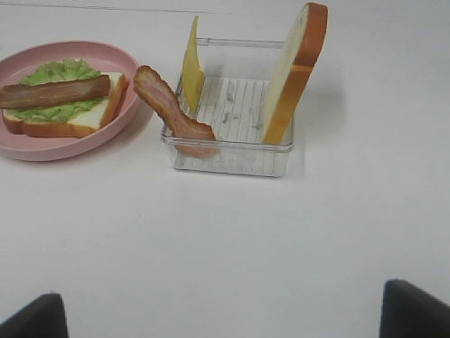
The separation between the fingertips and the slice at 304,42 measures 34.0 cm.
